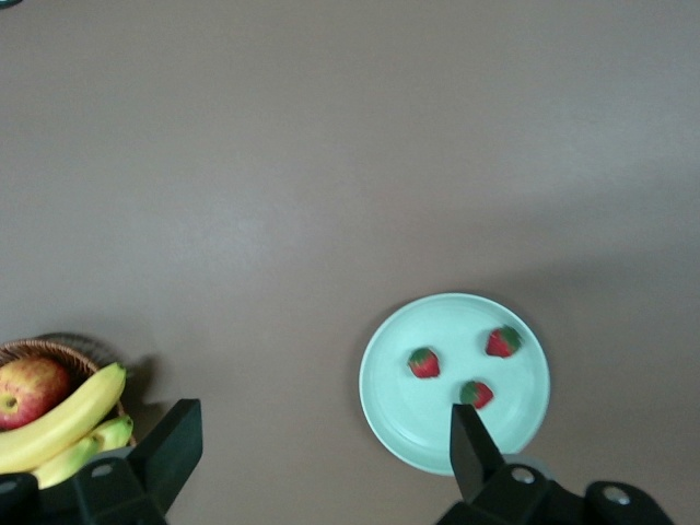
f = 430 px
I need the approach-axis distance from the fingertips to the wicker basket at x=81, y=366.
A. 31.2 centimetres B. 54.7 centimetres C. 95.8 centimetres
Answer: A.
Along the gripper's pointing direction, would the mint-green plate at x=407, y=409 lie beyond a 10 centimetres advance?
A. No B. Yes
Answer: B.
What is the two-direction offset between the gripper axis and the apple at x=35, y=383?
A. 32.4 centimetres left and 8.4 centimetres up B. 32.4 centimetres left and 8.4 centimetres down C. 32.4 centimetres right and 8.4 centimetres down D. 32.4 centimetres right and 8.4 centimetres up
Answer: B.
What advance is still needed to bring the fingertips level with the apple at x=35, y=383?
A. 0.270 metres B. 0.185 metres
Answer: A.
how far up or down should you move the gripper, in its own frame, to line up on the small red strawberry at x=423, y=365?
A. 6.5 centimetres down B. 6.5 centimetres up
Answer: A.
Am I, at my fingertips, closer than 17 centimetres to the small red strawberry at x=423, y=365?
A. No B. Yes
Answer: A.
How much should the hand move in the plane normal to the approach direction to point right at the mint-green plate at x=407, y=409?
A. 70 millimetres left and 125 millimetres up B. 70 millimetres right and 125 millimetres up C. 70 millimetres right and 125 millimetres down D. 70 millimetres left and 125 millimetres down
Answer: C.
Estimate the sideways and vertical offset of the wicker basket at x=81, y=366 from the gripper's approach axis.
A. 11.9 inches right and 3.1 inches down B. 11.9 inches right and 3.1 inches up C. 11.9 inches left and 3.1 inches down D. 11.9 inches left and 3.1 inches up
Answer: C.
